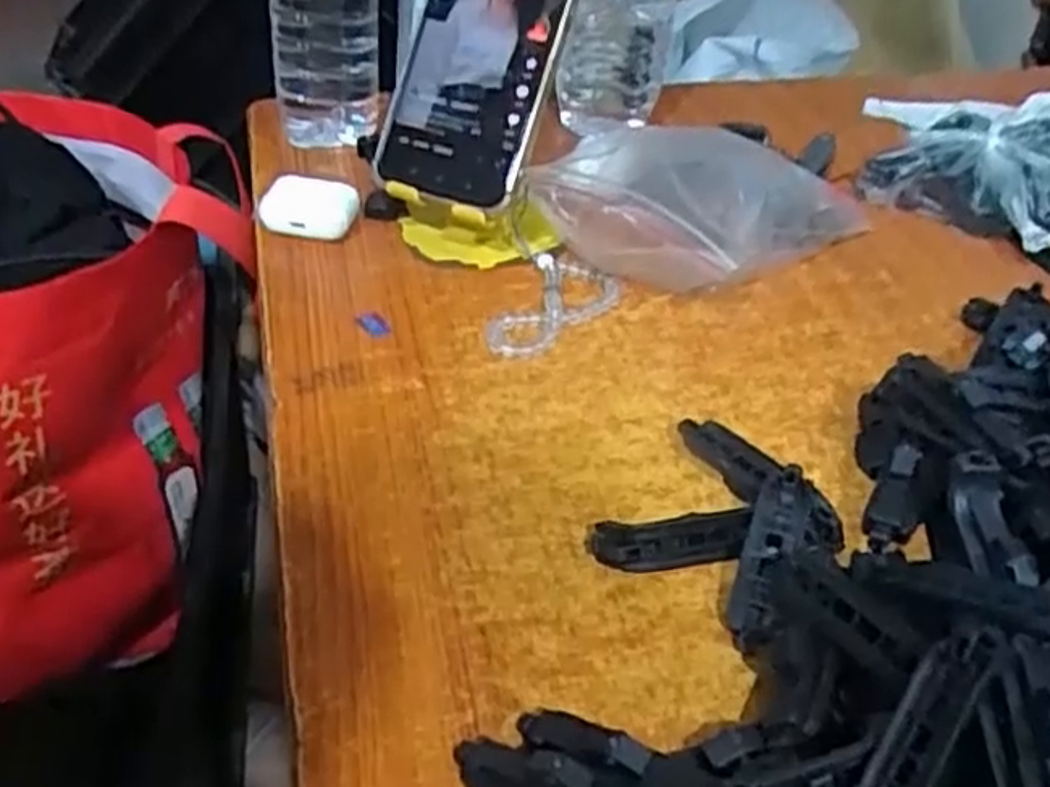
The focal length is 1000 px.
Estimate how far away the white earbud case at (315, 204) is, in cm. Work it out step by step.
Endpoints: (258, 200), (360, 214)
Physical span ≈ 5.5 cm
Span in the image = √((360 - 258)² + (214 - 200)²) = 103 px
Depth = focal length × physical span / span in the image = 1000 × 5.5 / 103 = 53.4 cm
